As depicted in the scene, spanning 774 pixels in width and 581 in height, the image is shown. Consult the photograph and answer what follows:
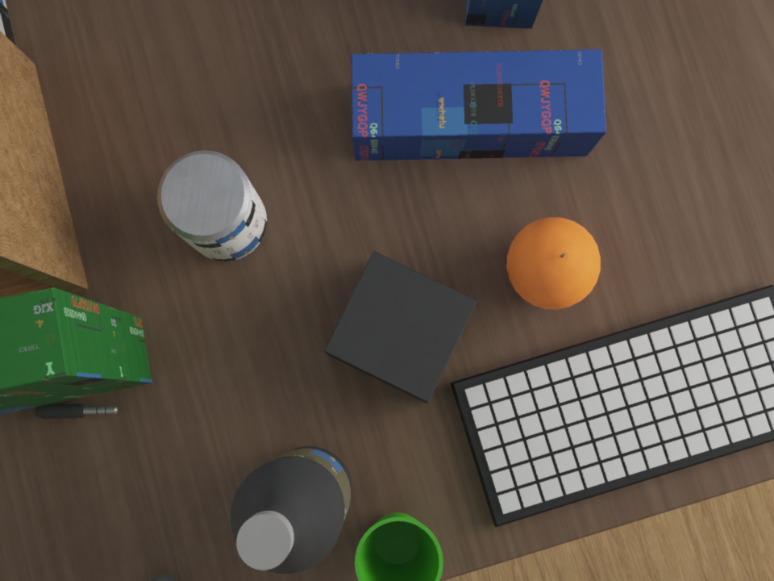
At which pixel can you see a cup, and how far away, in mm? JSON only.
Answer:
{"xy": [398, 551], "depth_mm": 788}

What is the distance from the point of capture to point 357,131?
0.760 metres

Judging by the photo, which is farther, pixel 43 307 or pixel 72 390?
pixel 72 390

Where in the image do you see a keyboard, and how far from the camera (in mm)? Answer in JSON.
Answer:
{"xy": [622, 407], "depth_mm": 794}

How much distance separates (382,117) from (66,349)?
1.054 ft

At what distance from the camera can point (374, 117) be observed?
0.762m

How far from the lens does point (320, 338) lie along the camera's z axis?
2.674ft

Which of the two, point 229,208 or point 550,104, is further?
point 550,104

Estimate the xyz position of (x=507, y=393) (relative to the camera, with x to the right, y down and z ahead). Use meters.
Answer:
(0.105, 0.090, 0.792)

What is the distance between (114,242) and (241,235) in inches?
5.87

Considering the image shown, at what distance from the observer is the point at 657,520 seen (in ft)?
4.638

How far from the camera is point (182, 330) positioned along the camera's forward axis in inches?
32.12

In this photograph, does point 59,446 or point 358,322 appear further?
point 59,446

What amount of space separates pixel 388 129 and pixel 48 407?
383 millimetres

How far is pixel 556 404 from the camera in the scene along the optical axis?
2.606 feet

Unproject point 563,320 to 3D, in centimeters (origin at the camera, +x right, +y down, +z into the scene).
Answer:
(15.9, 2.7, 81.7)

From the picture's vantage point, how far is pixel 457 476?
800 mm

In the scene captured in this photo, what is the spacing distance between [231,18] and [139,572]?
20.02 inches

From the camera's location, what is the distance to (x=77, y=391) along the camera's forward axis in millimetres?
740
